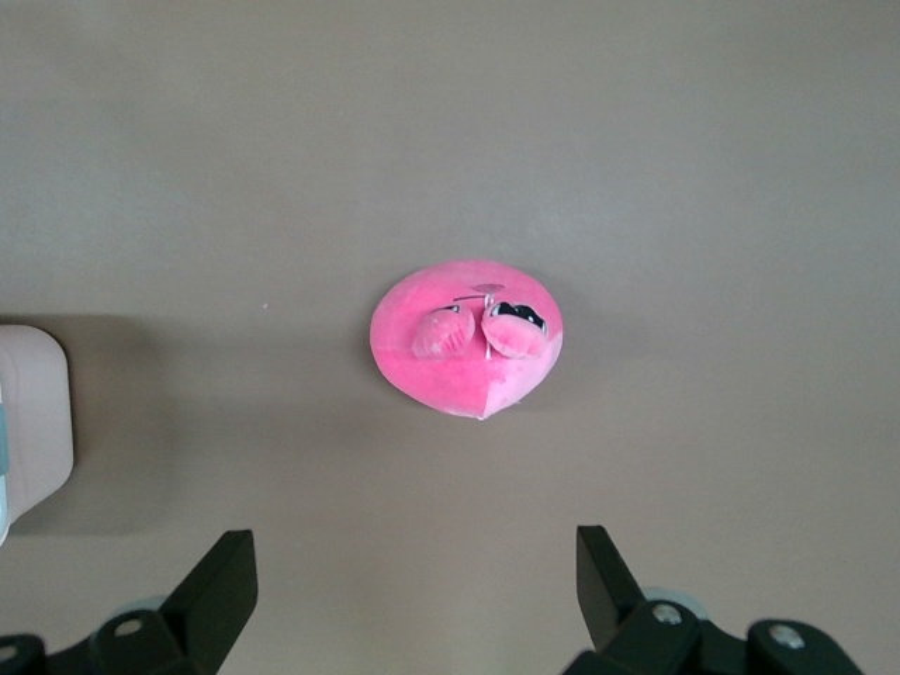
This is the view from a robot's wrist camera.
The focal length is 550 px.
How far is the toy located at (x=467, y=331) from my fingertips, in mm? Distance is 287 mm.
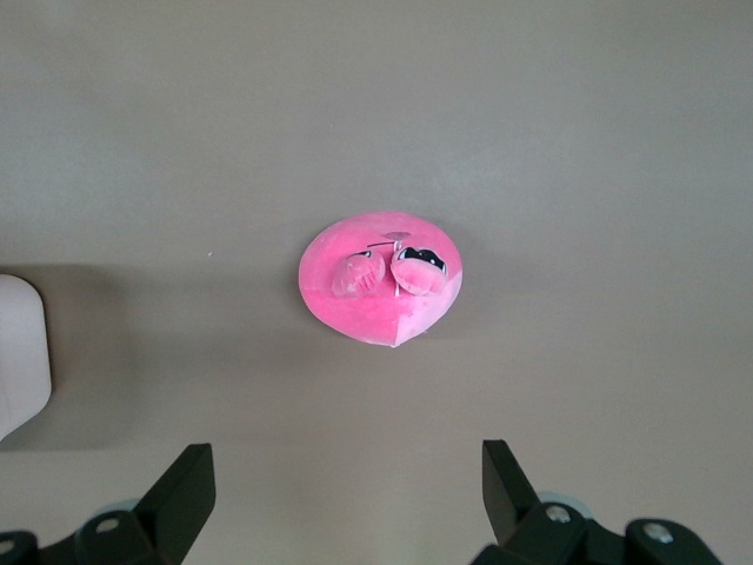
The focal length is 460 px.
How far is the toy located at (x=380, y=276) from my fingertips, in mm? Distance is 285 mm.
